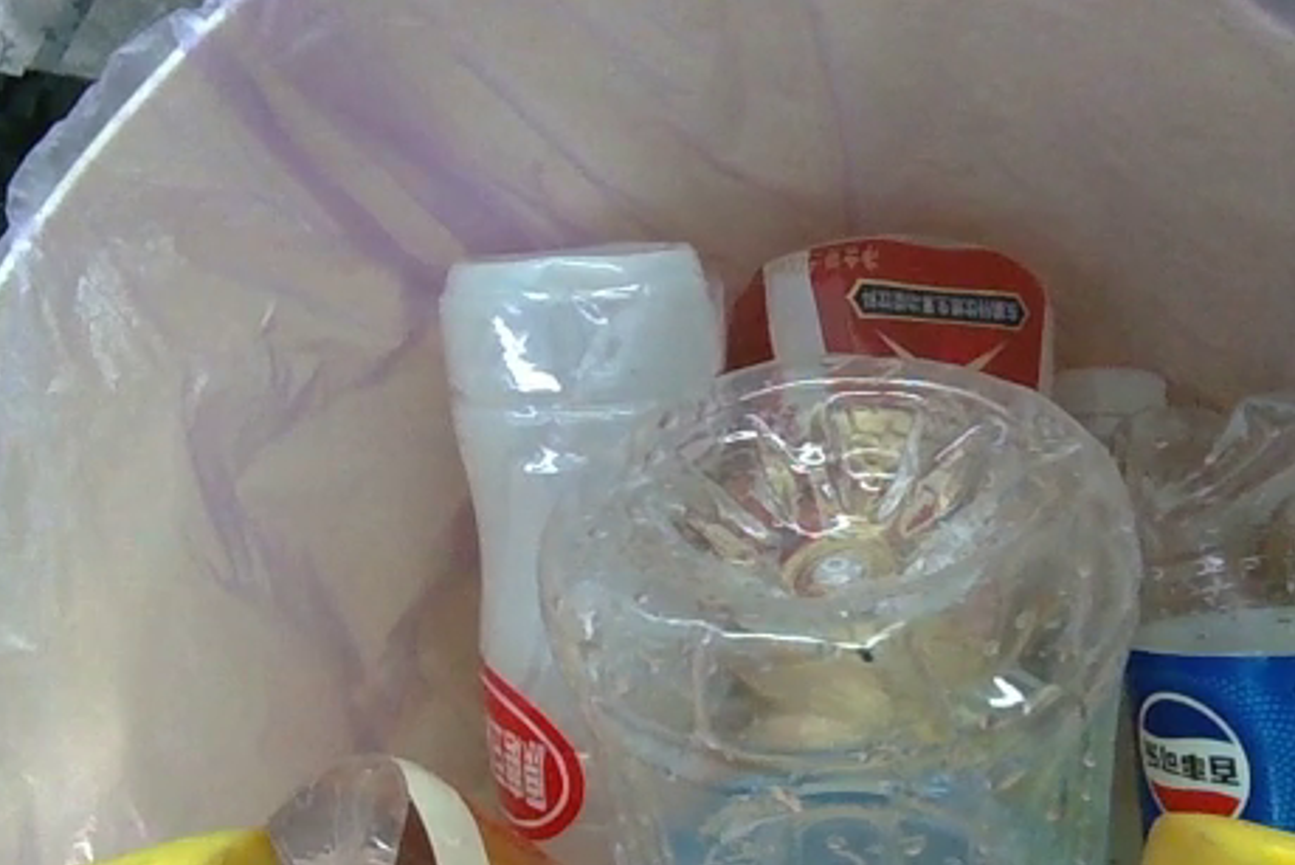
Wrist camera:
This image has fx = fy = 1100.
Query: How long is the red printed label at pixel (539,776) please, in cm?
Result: 3.0cm
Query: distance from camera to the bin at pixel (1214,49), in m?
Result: 0.173m
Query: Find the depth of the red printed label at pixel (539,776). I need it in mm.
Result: 216mm
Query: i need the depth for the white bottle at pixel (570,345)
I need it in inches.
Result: 8.1in
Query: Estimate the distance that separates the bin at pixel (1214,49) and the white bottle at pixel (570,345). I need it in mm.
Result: 119mm
